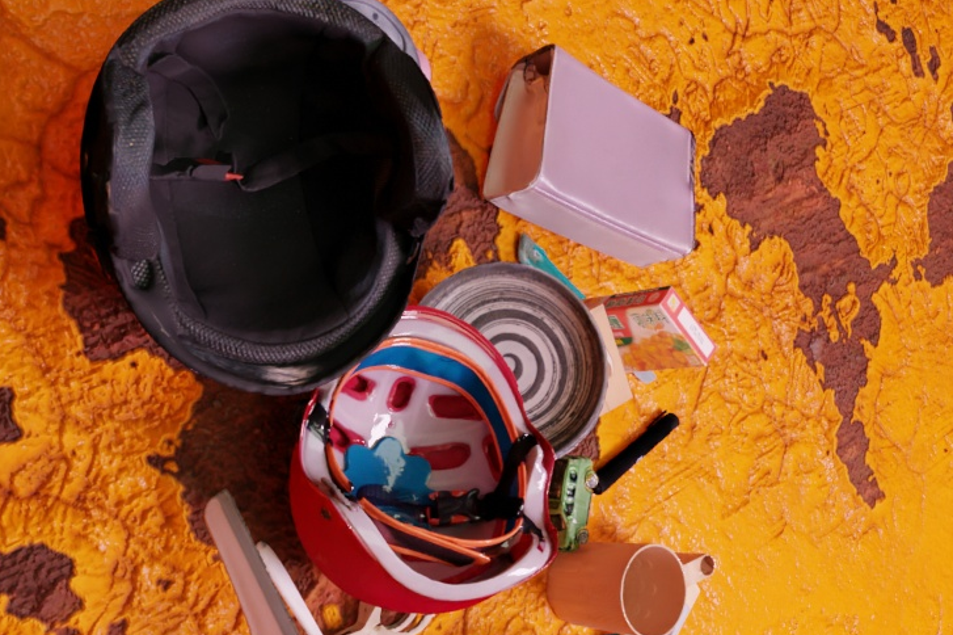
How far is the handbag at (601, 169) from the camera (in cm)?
112.5
